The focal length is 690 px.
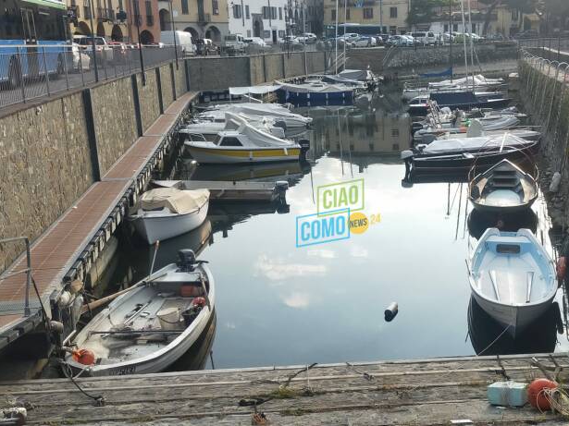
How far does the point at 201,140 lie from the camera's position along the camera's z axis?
3288 cm

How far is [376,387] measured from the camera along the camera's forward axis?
28.5 ft

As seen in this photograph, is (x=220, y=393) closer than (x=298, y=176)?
Yes

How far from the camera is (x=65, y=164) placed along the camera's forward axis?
18206mm

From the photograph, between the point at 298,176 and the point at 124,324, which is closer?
the point at 124,324

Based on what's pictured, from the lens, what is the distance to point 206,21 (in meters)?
78.1

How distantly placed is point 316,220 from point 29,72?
970cm

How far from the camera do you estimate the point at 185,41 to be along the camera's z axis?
62.2 meters

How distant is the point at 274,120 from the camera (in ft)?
123

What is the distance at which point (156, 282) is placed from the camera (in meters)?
14.0

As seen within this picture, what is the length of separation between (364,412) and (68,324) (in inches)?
252

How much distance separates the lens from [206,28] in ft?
259

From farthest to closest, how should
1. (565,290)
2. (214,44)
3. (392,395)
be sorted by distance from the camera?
1. (214,44)
2. (565,290)
3. (392,395)

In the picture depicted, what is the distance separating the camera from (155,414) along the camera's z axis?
834 cm

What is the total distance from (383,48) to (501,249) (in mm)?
61834

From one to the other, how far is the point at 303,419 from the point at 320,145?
30.9m

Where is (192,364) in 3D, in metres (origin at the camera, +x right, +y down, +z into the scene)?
(-1.66, 2.78, 12.73)

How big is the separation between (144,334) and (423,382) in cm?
537

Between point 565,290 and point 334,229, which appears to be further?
point 334,229

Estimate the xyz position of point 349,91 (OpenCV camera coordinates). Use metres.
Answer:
(5.41, -10.17, 56.91)

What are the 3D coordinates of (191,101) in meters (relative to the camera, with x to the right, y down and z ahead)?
(-6.16, -7.43, 46.16)

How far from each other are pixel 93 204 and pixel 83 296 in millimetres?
3955

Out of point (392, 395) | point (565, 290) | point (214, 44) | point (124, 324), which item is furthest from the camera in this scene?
point (214, 44)
